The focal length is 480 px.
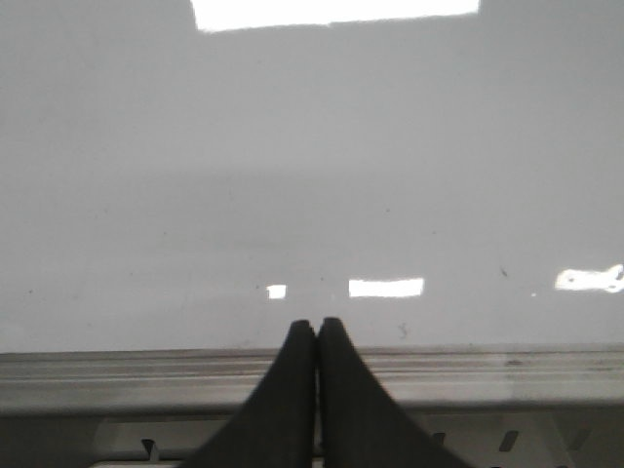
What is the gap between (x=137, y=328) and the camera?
0.164 meters

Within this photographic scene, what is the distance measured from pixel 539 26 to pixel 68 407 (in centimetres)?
20.6

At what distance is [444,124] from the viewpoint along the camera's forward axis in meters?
0.168

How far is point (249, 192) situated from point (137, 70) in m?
0.058

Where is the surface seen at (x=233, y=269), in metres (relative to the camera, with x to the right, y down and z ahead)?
(-0.029, 0.016, 0.166)

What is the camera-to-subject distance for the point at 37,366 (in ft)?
0.526

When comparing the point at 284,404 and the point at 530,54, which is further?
the point at 530,54

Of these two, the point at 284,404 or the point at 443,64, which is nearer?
the point at 284,404

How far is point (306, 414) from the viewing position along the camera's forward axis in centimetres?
7.4

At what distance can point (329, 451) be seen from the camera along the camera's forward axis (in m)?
0.064

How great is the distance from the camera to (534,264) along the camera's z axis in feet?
0.545

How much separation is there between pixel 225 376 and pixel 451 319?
79 mm

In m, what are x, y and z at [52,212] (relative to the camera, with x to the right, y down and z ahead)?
(-0.091, -0.004, 0.166)

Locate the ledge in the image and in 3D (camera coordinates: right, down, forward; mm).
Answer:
(487, 370), at (57, 49, 160)

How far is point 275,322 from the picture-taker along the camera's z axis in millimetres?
165

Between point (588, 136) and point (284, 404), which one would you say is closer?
point (284, 404)

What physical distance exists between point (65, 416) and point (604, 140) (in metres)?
0.206

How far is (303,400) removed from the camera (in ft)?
0.256
